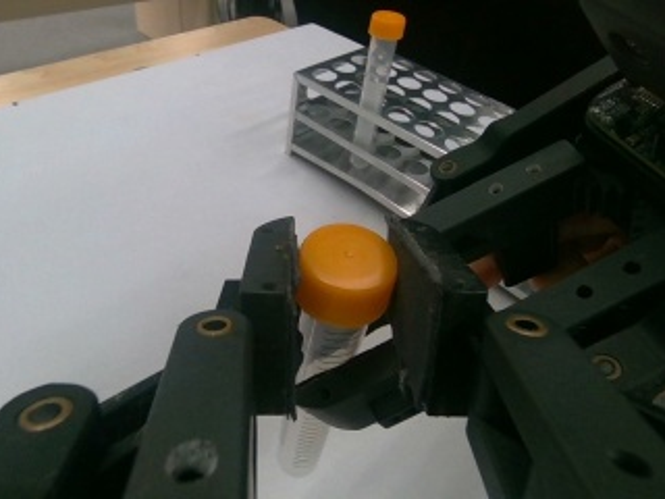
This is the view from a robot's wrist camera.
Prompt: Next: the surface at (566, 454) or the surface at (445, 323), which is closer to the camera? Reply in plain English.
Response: When the surface at (566, 454) and the surface at (445, 323) are compared by distance to the camera, the closer is the surface at (566, 454).

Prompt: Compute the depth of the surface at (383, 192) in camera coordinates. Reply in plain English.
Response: The surface at (383, 192) is at a depth of 33.7 cm.

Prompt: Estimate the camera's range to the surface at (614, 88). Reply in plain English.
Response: The picture puts the surface at (614, 88) at a depth of 12.1 cm.

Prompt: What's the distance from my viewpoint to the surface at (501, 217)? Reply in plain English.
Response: From where the picture was taken, the surface at (501, 217) is about 12.4 cm away.

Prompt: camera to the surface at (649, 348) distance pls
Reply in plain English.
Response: Measured from the camera, the surface at (649, 348) is 9.4 cm away.

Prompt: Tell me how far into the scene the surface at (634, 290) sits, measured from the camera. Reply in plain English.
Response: The range from the camera to the surface at (634, 290) is 9.9 cm.

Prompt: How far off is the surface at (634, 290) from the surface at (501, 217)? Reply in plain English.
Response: In the real scene, the surface at (501, 217) and the surface at (634, 290) are separated by 3.5 cm, point to point.

